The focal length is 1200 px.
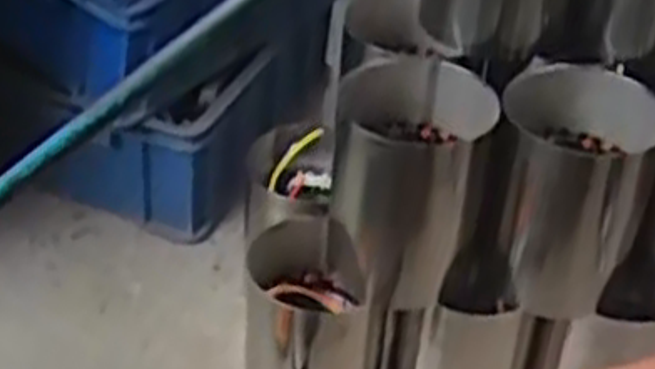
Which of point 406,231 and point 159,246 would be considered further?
point 159,246

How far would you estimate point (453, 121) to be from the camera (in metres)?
0.976

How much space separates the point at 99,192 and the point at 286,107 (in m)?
0.260

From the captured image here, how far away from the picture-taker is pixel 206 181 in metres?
1.278

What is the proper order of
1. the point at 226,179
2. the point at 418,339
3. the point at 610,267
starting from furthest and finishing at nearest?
the point at 226,179, the point at 610,267, the point at 418,339

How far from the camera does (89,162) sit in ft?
4.085

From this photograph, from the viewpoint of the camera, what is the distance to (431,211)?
92.1 centimetres

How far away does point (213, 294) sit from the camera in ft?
4.086

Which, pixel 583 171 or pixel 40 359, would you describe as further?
pixel 40 359

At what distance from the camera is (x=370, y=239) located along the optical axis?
947 mm

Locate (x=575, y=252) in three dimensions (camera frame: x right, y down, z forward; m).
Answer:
(0.229, 0.063, 1.135)

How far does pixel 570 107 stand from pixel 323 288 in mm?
272

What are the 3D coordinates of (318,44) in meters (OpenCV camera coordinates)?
(-0.011, -0.168, 1.441)

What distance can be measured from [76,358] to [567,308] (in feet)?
1.601

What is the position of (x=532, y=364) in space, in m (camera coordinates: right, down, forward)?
(0.174, 0.154, 1.045)

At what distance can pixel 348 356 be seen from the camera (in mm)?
1056

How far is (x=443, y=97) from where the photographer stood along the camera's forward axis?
96.4cm

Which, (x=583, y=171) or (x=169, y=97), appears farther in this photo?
(x=169, y=97)

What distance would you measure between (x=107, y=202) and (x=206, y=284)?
142 millimetres

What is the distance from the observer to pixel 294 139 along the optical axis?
1175 millimetres

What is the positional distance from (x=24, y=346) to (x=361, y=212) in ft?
1.301

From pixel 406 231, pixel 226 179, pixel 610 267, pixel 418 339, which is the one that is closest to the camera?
pixel 406 231

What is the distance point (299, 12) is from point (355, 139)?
0.460 meters
